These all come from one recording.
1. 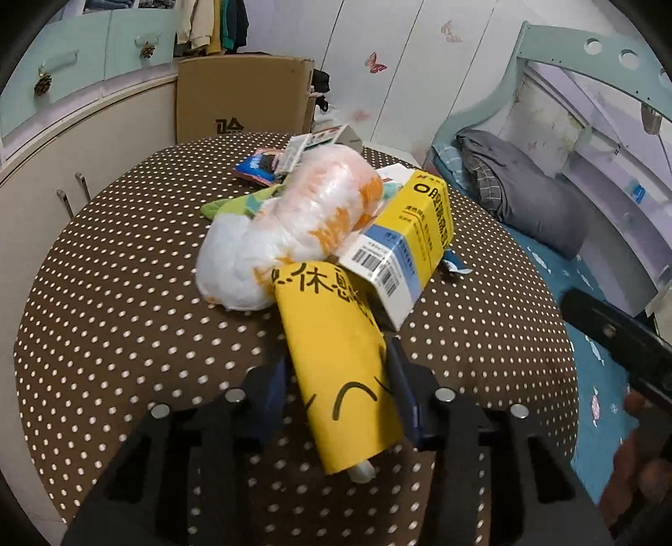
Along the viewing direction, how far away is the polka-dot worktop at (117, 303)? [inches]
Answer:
4.9 inches
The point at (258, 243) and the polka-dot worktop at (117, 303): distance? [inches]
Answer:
4.4 inches
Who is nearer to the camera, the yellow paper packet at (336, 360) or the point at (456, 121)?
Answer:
The yellow paper packet at (336, 360)
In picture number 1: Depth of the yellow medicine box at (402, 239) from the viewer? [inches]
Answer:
5.3 inches
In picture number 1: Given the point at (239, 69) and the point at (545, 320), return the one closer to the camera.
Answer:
The point at (545, 320)
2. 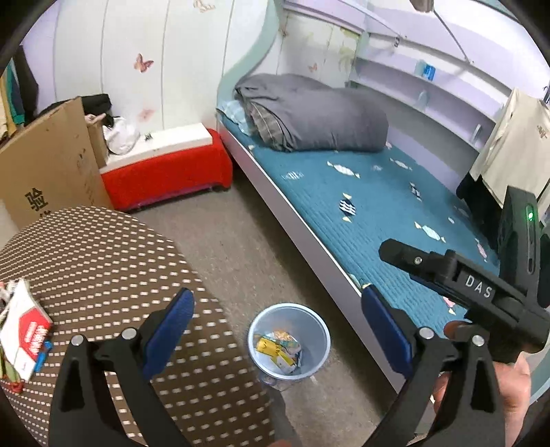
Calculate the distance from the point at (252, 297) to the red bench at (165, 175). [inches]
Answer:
32.7 inches
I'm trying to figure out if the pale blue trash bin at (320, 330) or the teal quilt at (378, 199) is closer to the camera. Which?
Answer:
The pale blue trash bin
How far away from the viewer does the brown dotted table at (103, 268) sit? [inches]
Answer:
6.9 inches
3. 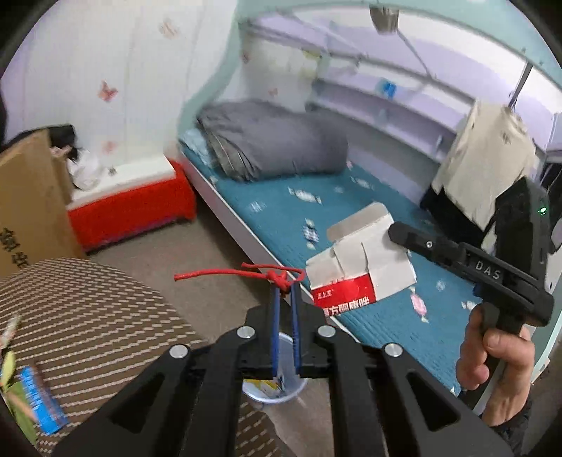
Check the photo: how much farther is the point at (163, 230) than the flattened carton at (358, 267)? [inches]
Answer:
43.1 inches
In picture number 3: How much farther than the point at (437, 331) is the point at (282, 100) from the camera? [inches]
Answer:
39.8 inches
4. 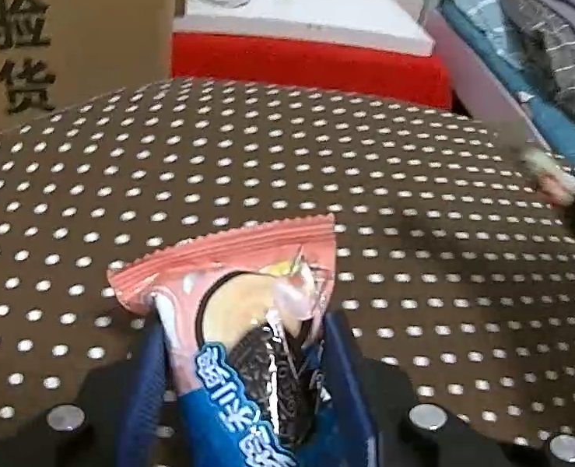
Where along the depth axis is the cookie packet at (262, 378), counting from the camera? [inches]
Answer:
4.0 inches
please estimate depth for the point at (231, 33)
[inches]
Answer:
41.8 inches
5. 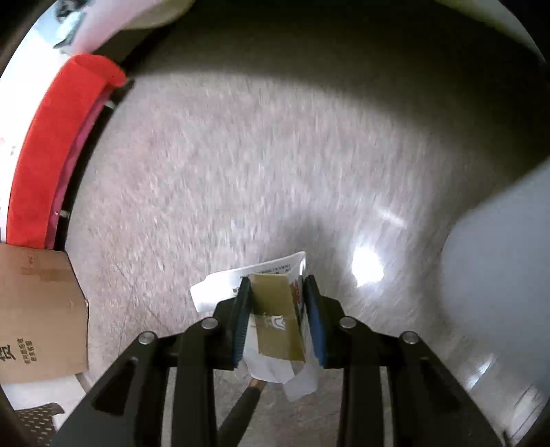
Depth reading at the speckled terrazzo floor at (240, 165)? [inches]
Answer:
10.7 inches
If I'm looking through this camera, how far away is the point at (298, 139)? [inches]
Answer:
10.0 inches
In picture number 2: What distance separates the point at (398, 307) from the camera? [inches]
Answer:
19.4 inches
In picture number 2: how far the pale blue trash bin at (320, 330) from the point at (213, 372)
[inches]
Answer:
22.1 inches
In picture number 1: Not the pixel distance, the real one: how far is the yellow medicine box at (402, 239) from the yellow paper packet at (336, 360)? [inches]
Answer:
2.9 inches
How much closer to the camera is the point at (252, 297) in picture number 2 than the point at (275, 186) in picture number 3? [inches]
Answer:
6.2 inches
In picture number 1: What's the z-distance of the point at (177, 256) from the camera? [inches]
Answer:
6.4 inches
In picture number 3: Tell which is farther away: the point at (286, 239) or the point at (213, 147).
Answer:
The point at (213, 147)
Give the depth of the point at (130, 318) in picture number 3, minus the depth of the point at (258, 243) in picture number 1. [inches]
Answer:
2.3 inches
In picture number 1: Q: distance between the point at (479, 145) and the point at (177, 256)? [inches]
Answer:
60.3 inches
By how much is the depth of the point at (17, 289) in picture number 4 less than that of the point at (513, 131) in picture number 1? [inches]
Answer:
43.0 inches
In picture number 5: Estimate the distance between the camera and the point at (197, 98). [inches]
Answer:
12.5 inches
